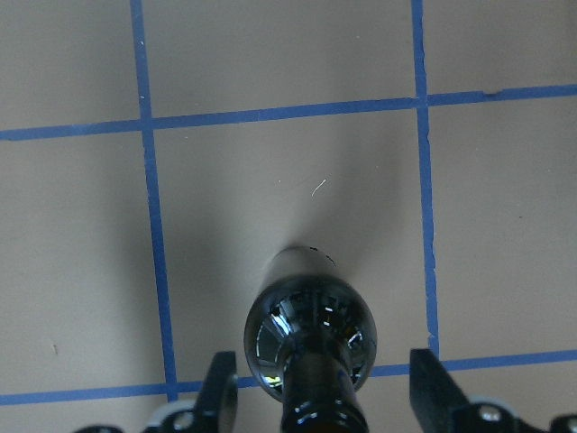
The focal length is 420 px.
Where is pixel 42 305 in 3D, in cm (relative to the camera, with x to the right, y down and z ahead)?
(-22.8, 8.3, 37.6)

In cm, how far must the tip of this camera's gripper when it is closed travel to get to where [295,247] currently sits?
21.3

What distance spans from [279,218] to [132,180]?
0.443 feet

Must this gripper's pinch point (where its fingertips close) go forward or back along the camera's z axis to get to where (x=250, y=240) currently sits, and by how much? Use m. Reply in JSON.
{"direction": "forward", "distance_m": 0.213}

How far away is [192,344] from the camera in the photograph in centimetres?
37.9

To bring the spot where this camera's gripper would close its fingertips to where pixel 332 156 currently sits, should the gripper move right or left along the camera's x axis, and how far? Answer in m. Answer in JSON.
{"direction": "right", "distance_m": 0.023}

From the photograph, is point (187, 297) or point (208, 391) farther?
point (187, 297)

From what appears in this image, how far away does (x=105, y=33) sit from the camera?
0.359 m

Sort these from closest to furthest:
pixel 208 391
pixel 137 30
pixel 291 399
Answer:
pixel 208 391 → pixel 291 399 → pixel 137 30

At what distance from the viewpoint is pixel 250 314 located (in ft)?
0.733

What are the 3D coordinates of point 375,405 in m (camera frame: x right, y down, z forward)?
(0.075, 0.177, 0.383)

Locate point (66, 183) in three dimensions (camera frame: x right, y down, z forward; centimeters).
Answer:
(-20.2, -2.7, 36.8)

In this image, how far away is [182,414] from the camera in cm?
10.8

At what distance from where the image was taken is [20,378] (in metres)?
0.381

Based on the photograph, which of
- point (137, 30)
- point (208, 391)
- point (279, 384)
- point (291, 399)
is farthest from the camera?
point (137, 30)

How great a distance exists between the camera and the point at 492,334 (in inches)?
14.92

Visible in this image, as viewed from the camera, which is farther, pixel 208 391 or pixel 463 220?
pixel 463 220

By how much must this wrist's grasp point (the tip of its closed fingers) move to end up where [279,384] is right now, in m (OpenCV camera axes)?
(-0.018, 0.023, 0.043)

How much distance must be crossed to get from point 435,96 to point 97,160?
11.86 inches

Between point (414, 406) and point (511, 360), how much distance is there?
11.33 inches

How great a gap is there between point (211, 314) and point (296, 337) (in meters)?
0.198

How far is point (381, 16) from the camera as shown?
35.9 centimetres

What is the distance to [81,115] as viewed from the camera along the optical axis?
0.364 meters

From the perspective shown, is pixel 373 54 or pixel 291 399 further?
pixel 373 54

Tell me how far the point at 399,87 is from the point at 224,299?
243 mm

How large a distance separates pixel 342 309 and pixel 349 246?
0.165m

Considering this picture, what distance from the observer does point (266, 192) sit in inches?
14.55
